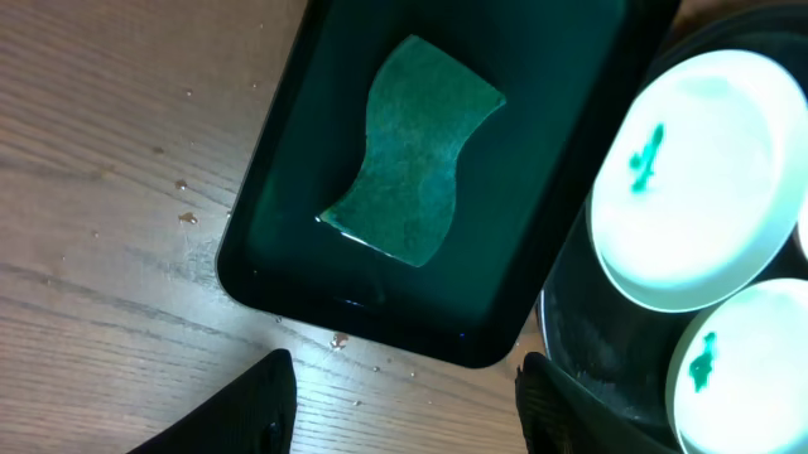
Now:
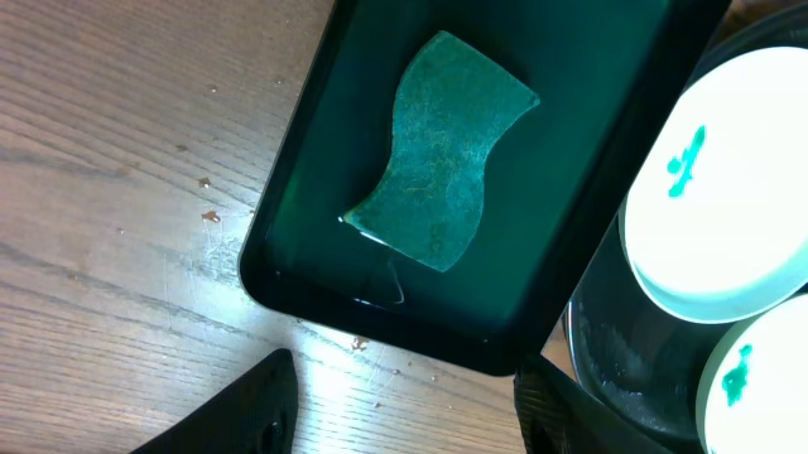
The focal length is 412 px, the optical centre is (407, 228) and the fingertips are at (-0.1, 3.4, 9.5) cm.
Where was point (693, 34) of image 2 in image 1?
[648, 37]
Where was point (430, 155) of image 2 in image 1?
[403, 154]
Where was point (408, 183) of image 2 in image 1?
[382, 181]
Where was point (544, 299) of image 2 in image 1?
[517, 292]
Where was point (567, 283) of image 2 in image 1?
[538, 276]
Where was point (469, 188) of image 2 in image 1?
[441, 185]
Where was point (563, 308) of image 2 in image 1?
[535, 300]
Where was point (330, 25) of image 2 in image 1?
[302, 30]
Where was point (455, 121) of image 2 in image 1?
[425, 121]
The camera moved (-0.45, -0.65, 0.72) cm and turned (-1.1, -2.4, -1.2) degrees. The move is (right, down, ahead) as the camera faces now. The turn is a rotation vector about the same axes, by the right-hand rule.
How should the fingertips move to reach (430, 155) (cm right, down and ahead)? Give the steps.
Match in image 1: (403, 154)
Lens distortion: small
Without the rotation = (403, 154) rotated by (1.1, 2.4, 1.2) degrees = (422, 146)
Parallax in y = 146 - 155 = -9 px, too small to triangulate
Depth by eye ≈ 22.5 cm
Right of the camera = (x - centre x) × depth / focal length = (430 - 407) × 22.5 / 412 = 1.3 cm
Down from the camera = (y - centre y) × depth / focal length = (155 - 228) × 22.5 / 412 = -4.0 cm
Offset = (right, down, depth) - fingertips = (1.3, -4.0, 22.5) - (-0.1, 3.4, 9.5) = (1.4, -7.4, 13.0) cm
Would closing now pinch that exact spot? no
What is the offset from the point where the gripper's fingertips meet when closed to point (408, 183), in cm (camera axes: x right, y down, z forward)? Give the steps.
Match in image 1: (382, 181)
Lens distortion: small
Without the rotation = (382, 181) rotated by (1.1, 2.4, 1.2) degrees = (400, 173)
Parallax in y = 173 - 183 = -10 px
Pixels from centre = 173 - 228 = -55 px
Depth = (focal length × move down - pixels from centre × move ahead) / parallax = (412 × (-0.65) - (-55) × 0.72) / (-10) = (-267.8 - (-39.6)) / (-10) = -228.2 / (-10) = 22.8 cm
Right of the camera = (x - centre x) × depth / focal length = (408 - 407) × 22.8 / 412 = 0.1 cm
Down from the camera = (y - centre y) × depth / focal length = (183 - 228) × 22.8 / 412 = -2.5 cm
Offset = (right, down, depth) - fingertips = (0.1, -2.5, 22.8) - (-0.1, 3.4, 9.5) = (0.2, -5.9, 13.3) cm
Would closing now pinch that exact spot? no
